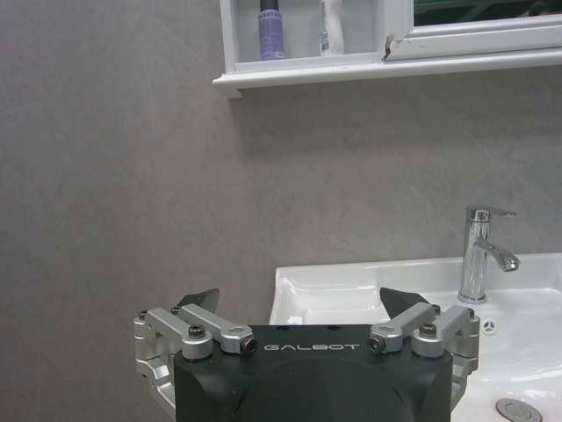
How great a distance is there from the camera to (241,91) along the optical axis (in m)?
0.698

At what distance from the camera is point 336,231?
0.732m

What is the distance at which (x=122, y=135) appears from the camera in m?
0.726

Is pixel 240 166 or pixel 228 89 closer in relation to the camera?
pixel 228 89

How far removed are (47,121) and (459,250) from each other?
0.921 metres

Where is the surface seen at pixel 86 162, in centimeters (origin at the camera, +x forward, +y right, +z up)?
(74.0, -42.6, 11.6)

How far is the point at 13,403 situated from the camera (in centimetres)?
85.5

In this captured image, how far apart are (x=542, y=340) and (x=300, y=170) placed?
0.544 meters

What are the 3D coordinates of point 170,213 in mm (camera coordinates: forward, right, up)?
(750, -245, 5)

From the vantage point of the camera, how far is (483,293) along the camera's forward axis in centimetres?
66.5

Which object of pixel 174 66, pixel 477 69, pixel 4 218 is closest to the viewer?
pixel 477 69

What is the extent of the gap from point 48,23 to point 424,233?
890 mm

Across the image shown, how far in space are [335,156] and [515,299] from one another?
1.481 feet

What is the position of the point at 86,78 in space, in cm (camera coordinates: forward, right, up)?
(71.1, -41.0, 28.6)

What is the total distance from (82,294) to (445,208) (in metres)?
0.832

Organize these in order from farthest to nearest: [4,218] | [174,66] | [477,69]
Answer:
1. [4,218]
2. [174,66]
3. [477,69]

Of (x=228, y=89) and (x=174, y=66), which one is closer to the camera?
(x=228, y=89)

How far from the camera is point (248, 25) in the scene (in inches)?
27.00

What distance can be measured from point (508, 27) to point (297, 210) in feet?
1.571

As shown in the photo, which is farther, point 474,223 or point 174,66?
point 174,66

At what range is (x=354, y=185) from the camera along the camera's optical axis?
0.714 m

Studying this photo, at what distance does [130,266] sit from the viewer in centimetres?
77.5

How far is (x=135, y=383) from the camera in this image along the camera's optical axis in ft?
2.714
